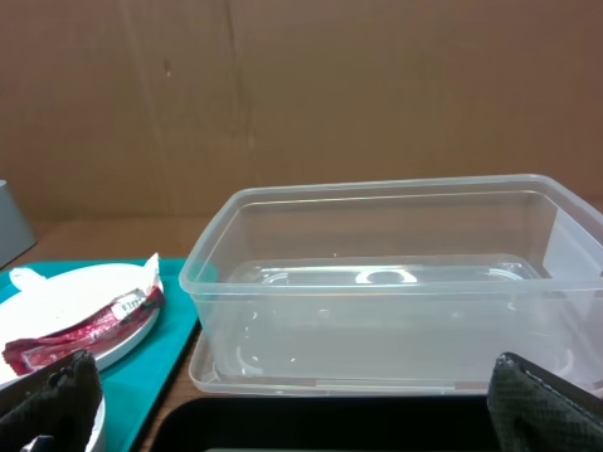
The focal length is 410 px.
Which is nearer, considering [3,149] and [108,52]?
[108,52]

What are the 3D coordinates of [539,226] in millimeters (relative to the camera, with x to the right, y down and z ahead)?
(230, 0, 399)

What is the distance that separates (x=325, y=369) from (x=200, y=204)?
1.363 feet

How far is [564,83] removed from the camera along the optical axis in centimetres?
51.9

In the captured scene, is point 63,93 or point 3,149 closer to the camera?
point 63,93

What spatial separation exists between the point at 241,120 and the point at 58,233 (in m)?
0.36

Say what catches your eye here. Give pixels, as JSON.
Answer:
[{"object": "tub", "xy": [416, 282]}]

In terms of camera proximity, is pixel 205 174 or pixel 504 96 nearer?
pixel 504 96

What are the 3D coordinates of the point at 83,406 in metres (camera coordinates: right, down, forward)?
(-0.048, 0.039, 0.088)

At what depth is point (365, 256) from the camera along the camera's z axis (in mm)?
466

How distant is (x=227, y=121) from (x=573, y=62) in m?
0.46

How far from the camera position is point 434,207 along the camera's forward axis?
426 millimetres

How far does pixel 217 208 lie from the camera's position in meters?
0.66

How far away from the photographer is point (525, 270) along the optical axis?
0.42 meters

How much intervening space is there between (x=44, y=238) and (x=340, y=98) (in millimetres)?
511

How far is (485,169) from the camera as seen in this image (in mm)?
581

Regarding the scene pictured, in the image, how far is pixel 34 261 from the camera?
57.6 centimetres

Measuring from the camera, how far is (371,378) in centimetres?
31.4
